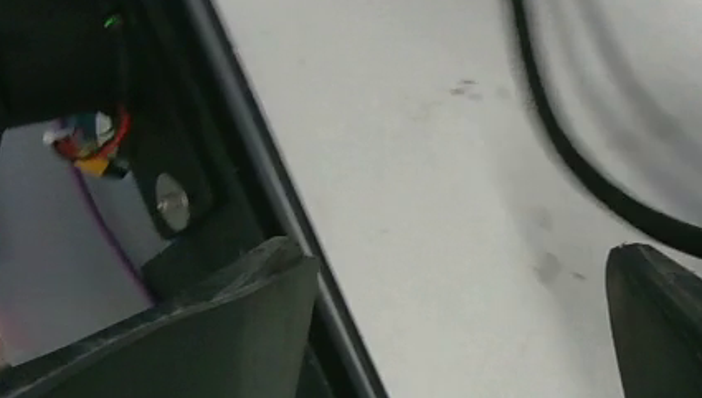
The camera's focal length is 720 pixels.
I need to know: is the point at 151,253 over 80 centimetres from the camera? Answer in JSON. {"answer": false}
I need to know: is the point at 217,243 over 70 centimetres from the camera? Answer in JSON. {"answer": false}
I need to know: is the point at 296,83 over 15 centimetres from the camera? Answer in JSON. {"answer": true}
